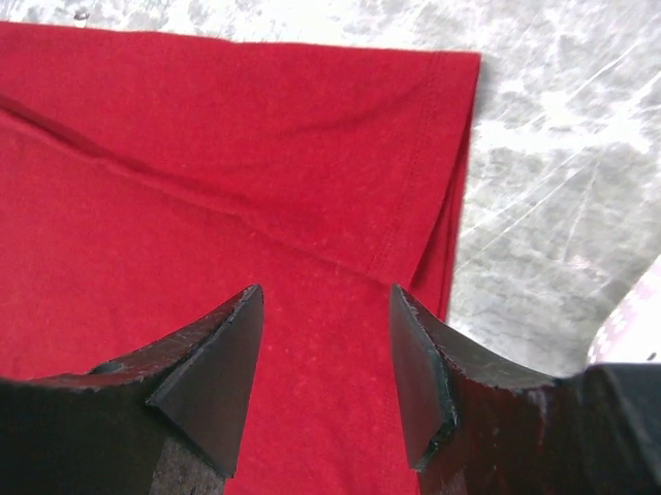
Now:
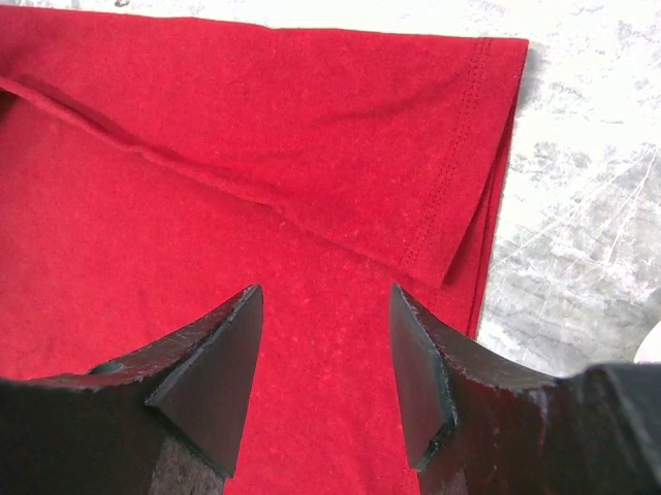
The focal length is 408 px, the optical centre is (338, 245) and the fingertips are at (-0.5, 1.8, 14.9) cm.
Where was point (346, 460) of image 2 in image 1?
[324, 465]
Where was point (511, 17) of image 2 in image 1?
[464, 31]
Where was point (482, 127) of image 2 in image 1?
[442, 136]
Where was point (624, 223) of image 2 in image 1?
[575, 223]
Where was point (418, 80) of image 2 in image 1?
[379, 93]
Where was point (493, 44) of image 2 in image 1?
[448, 58]
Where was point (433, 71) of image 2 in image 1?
[393, 84]
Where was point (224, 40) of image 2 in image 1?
[188, 54]
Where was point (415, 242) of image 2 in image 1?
[382, 249]
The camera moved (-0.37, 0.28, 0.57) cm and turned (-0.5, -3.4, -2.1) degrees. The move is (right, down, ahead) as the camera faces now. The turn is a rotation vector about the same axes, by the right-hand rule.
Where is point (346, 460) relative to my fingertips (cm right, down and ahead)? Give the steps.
Match in image 1: (324, 465)
Lens distortion: small
With the camera's turn undone = (324, 465) rotated by (0.5, 3.4, 2.1) degrees = (340, 460)
Shift in x = 340 - 346 = -6 px, too small to triangulate
Depth ≈ 26.4 cm
Right of the camera ≈ 0.5 cm
Down from the camera ≈ 14.1 cm
From the fingertips = (right, down, depth) - fingertips = (0.5, 14.1, 26.4) - (-0.5, 1.8, 14.9) = (1.0, 12.3, 11.5) cm
Between the fingers? no
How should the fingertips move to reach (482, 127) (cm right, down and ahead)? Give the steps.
Match in image 1: (442, 136)
Lens distortion: small
With the camera's turn undone = (442, 136) rotated by (0.5, 3.4, 2.1) degrees = (473, 135)
Shift in x = 473 - 482 = -9 px, too small to triangulate
Depth ≈ 21.1 cm
Right of the camera = (x - centre x) * depth / focal length = (482 - 338) * 21.1 / 408 = 7.4 cm
Down from the camera = (y - centre y) * depth / focal length = (127 - 245) * 21.1 / 408 = -6.1 cm
From the fingertips = (right, down, depth) - fingertips = (7.4, -6.1, 21.1) - (-0.5, 1.8, 14.9) = (7.9, -7.9, 6.2) cm
Between the fingers? no
